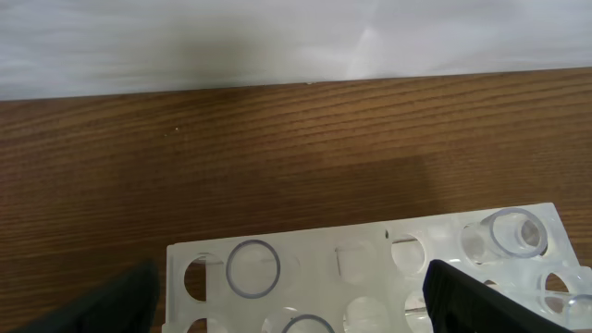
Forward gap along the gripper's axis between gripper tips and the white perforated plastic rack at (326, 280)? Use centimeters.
2.3 cm
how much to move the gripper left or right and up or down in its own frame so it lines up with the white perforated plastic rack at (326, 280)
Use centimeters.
right 1.4 cm and down 2.5 cm
